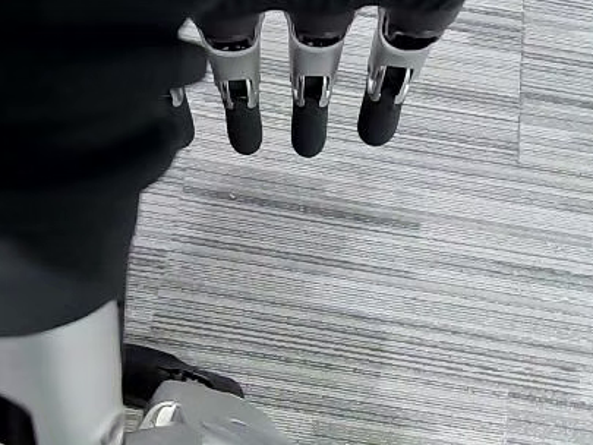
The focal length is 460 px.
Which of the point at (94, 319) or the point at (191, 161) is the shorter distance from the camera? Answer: the point at (94, 319)
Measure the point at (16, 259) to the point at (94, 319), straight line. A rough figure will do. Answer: 15 mm
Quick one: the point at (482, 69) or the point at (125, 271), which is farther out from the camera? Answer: the point at (482, 69)
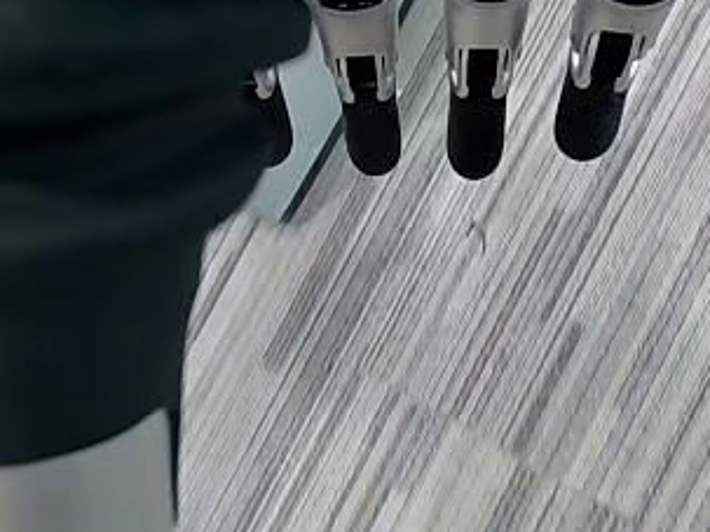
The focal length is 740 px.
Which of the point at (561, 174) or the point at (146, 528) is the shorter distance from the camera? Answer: the point at (146, 528)
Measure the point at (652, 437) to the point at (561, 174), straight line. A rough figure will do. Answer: 257 mm
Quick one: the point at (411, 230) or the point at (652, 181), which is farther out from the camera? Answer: the point at (411, 230)
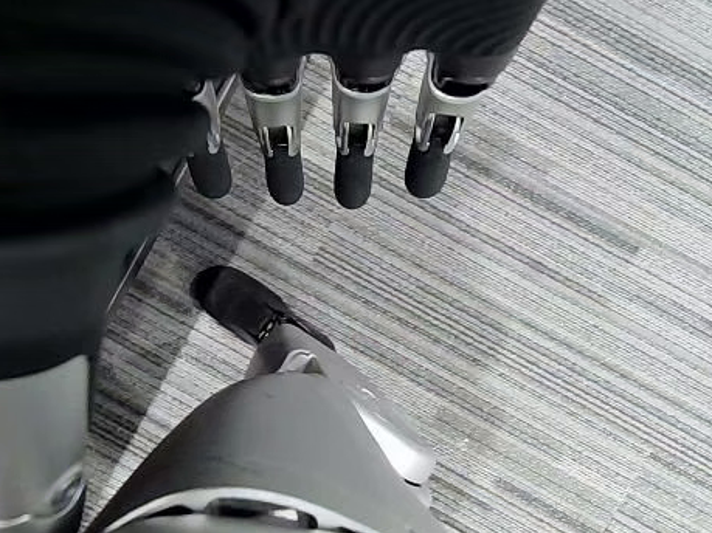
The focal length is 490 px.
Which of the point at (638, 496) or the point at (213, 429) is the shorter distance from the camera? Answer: the point at (213, 429)
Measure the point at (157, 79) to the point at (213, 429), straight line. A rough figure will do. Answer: 115 mm
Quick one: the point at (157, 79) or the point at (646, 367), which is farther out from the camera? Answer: the point at (646, 367)
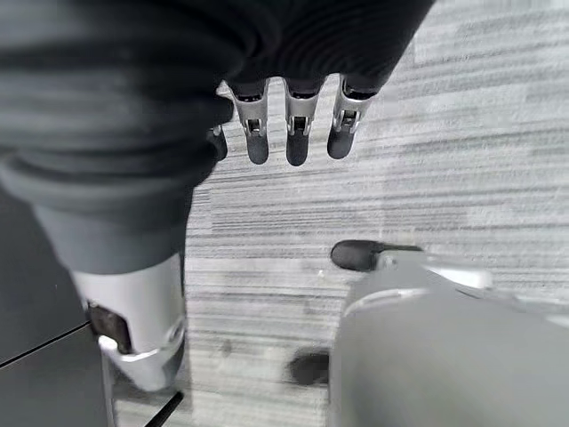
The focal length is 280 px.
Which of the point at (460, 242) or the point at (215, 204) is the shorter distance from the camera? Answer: the point at (460, 242)
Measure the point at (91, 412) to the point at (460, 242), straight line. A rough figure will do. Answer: 720 mm
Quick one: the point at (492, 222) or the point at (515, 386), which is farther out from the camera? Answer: the point at (492, 222)
